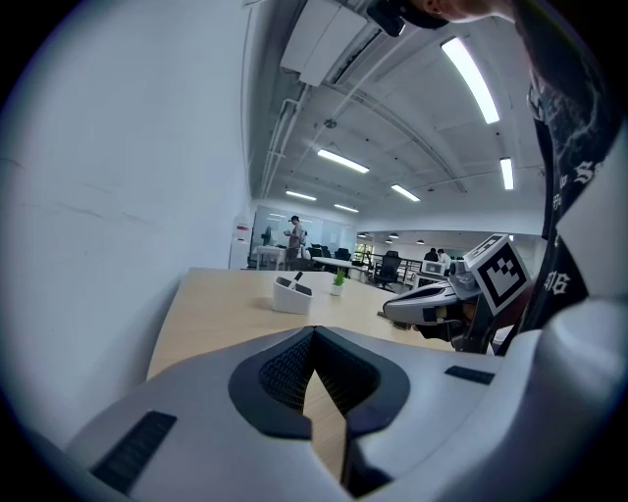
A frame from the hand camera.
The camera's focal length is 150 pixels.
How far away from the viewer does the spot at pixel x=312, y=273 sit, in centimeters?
113.2 centimeters.

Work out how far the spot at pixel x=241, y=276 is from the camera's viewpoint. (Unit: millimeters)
733 millimeters.

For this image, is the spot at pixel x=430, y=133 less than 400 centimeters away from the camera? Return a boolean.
True

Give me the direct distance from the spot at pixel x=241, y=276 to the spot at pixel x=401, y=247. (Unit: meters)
5.847 meters.

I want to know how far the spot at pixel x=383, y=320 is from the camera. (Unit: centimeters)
44.5 centimeters.

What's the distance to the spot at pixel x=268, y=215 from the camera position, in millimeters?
4939 millimeters.

